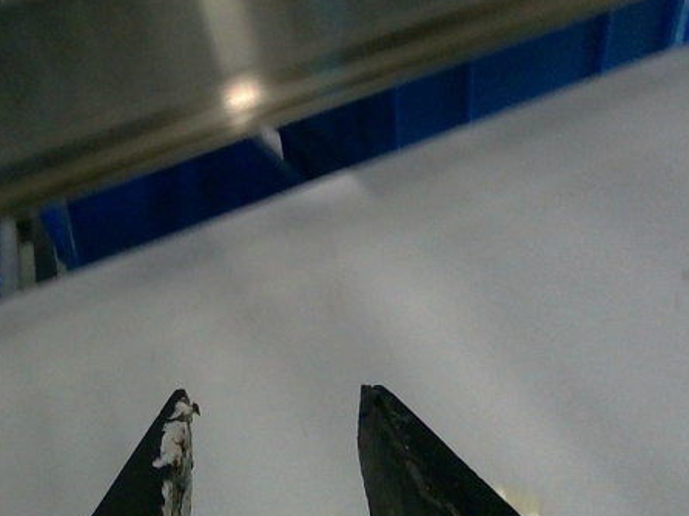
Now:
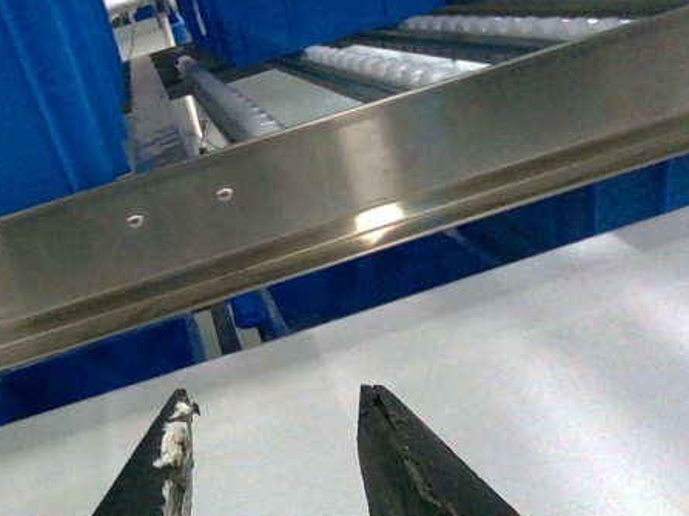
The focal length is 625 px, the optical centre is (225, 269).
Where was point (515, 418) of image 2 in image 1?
hidden
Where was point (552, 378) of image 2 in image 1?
[228, 358]
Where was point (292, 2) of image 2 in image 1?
out of view
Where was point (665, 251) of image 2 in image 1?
[393, 192]
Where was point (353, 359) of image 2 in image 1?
[24, 336]
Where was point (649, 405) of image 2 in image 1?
[318, 393]
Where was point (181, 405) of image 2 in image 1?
on the gripper
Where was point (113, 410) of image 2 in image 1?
out of view
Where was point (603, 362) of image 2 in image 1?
[288, 336]
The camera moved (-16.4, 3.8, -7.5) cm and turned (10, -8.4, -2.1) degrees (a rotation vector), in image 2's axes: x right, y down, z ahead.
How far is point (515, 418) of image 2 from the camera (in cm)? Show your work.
Match in image 1: hidden, so can't triangulate
Depth by eye ≈ 38.4 cm
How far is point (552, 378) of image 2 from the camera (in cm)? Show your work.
Match in image 1: (228, 358)
Lens distortion: small
Corrected for the turn = (228, 358) rotated by (-10, 8.4, 2.1) degrees = (317, 477)
Disparity in x = 317 - 552 = -235 px
Pixels from centre = 317 - 225 = 92 px
Depth = (focal length * move right - pixels from centre * move ahead) / disparity = (625 * (-16.4) - 92 * (-7.5)) / (-235) = (-10250 - (-690)) / (-235) = -9560 / (-235) = 40.7 cm
